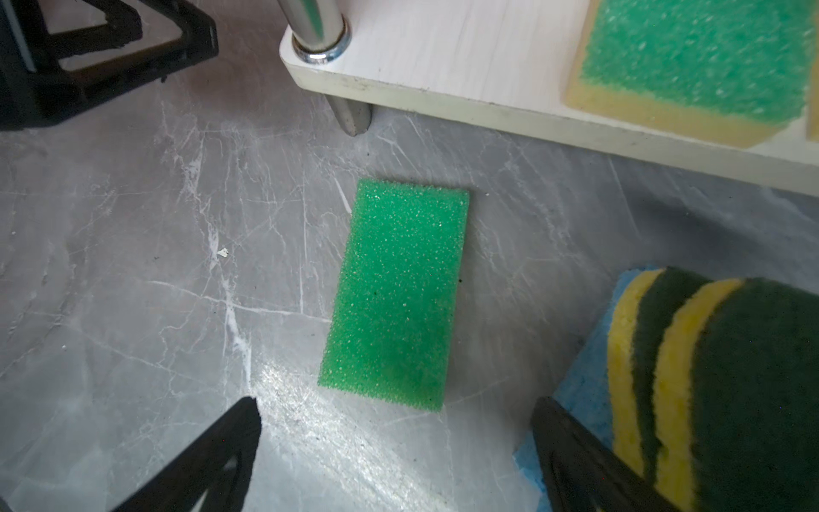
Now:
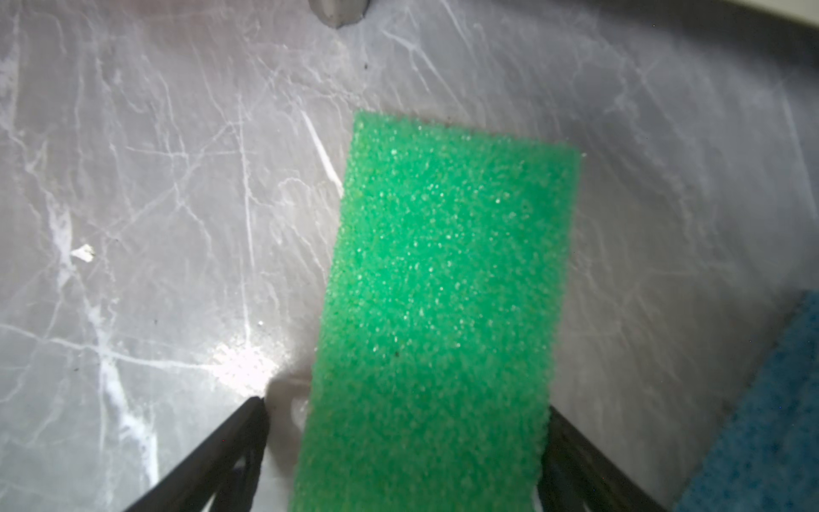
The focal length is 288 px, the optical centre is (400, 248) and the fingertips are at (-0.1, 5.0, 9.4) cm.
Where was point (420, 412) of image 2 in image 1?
[386, 322]
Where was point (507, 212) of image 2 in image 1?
[431, 223]
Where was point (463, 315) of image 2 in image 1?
[409, 274]
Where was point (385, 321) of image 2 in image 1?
[370, 278]
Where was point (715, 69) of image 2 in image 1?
[564, 145]
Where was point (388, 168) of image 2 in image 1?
[373, 204]
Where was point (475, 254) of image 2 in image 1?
[415, 244]
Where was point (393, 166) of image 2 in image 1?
[375, 203]
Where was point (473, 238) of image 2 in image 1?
[414, 236]
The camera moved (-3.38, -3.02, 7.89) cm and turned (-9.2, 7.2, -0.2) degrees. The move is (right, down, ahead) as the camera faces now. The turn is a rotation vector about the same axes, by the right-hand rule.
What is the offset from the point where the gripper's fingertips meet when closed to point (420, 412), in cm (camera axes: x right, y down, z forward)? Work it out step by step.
Same point in image 1: (386, 322)
Lens distortion: small
Without the rotation = (386, 322) rotated by (9.2, -7.2, 0.2) degrees = (350, 275)
Shift in y = 275 - 412 = -137 px
Pixels from centre = 275 - 248 = 27 px
Depth = (focal length × move down - pixels from centre × move ahead) / shift = (288 × (-3.02) - 27 × 7.89) / (-137) = (-869.76 - 213.03) / (-137) = -1082.79 / (-137) = 7.9 cm
Right of the camera ≈ 0.6 cm
Down from the camera ≈ 4.2 cm
From the fingertips = (right, down, depth) - fingertips = (0.6, 4.2, 7.9) - (-0.1, 5.0, 9.4) = (0.7, -0.8, -1.5) cm
Between the fingers? maybe
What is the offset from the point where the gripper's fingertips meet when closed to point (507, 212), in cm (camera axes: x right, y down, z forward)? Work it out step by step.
Same point in image 1: (431, 223)
Lens distortion: small
Without the rotation = (431, 223) rotated by (9.2, -7.2, 0.2) degrees = (395, 176)
Shift in x = 395 - 507 = -112 px
Pixels from centre = 395 - 400 = -5 px
Depth = (focal length × move right - pixels from centre × move ahead) / shift = (288 × (-3.38) - (-5) × 7.89) / (-112) = (-973.44 - (-39.45)) / (-112) = -933.99 / (-112) = 8.3 cm
Right of the camera = (x - centre x) × depth / focal length = (507 - 400) × 8.3 / 288 = 3.1 cm
Down from the camera = (y - centre y) × depth / focal length = (212 - 248) × 8.3 / 288 = -1.0 cm
From the fingertips = (right, down, depth) - fingertips = (3.1, -1.0, 8.3) - (-0.1, 5.0, 9.4) = (3.2, -6.0, -1.1) cm
Between the fingers? no
